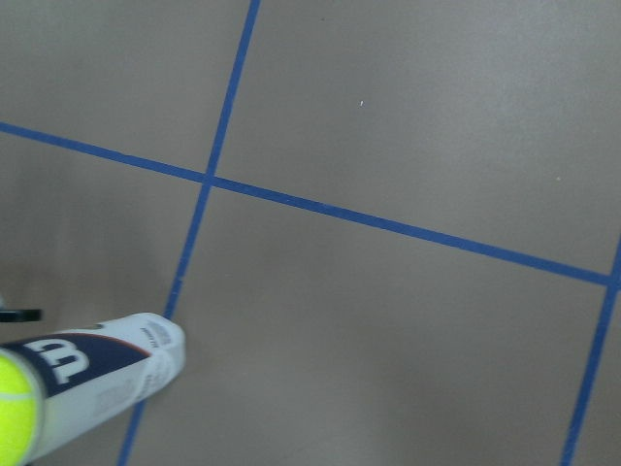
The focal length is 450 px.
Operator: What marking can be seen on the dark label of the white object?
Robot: There is white lettering on the dark label, including a rounded character that looks like an "m".
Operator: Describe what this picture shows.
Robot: A white cylindrical object with a dark label and a bright yellow-green end is at the lower left, over a plain grey-brown surface crossed by blue lines.
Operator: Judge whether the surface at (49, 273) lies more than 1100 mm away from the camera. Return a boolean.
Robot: false
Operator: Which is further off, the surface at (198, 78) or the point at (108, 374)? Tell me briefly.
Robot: That's the surface at (198, 78).
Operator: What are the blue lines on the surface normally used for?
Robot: Lines like these are normally used to mark off areas of a surface.
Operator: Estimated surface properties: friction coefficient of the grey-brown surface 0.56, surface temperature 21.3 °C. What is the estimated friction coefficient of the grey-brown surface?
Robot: The estimated friction coefficient of the surface is 0.56.
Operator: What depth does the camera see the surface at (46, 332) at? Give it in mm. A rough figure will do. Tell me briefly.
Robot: Roughly 470 mm from the viewpoint.
